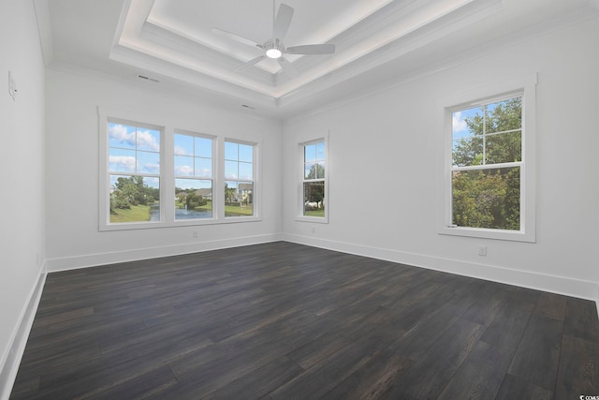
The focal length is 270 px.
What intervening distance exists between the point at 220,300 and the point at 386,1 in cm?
380

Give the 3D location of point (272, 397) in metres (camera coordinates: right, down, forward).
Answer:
(-0.13, 0.98, 1.33)

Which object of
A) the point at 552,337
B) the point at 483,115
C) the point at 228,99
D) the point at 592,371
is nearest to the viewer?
the point at 592,371

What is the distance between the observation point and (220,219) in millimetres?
5305

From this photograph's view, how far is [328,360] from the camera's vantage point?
164cm

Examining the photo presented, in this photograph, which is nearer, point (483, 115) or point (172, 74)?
point (483, 115)

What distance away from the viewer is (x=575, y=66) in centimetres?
275

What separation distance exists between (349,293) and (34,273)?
3.12 m

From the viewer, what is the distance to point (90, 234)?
3893mm

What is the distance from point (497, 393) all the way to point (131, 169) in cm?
505

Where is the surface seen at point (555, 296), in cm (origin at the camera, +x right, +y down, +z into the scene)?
(259, 98, 270)

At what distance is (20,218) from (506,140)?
15.8 ft

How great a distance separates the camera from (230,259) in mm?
4363

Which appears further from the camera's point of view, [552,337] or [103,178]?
[103,178]

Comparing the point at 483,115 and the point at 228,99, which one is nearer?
the point at 483,115

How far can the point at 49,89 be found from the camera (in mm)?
3600

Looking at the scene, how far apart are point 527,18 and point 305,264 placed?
387 cm

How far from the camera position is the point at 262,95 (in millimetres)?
5195

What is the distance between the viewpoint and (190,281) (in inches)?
126

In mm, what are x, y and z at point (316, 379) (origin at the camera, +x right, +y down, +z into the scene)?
(95, 984, 1461)

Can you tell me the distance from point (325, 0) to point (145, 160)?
3.63 metres

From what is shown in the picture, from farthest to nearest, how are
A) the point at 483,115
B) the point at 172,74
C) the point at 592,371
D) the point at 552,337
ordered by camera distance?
1. the point at 172,74
2. the point at 483,115
3. the point at 552,337
4. the point at 592,371

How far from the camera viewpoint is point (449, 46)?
328 cm
